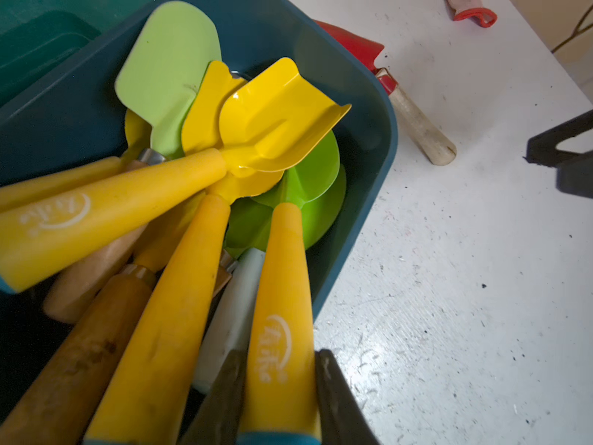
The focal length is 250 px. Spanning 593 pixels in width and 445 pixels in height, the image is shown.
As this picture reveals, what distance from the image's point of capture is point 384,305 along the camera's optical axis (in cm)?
21.3

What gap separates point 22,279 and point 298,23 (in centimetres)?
19.8

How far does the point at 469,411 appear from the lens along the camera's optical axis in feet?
0.708

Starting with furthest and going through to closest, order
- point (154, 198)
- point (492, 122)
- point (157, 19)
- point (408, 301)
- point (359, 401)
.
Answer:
point (492, 122), point (408, 301), point (359, 401), point (157, 19), point (154, 198)

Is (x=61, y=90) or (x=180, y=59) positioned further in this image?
(x=180, y=59)

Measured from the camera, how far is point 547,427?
0.778ft

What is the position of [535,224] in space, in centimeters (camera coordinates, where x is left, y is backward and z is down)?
(-26.7, -29.8, 0.2)

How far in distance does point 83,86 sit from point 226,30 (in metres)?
0.109

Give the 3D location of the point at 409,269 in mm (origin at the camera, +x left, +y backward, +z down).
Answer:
(-100, -230, 39)

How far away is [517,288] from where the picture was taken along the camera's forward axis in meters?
0.266

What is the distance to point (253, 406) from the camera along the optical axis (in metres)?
0.064

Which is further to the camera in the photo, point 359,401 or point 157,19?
point 359,401

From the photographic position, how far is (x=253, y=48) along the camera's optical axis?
195mm

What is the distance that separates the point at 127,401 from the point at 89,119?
137 mm

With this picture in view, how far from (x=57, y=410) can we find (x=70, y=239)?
51mm

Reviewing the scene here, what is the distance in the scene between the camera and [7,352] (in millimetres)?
103

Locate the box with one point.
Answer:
[368, 173]

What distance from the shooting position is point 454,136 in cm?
29.1
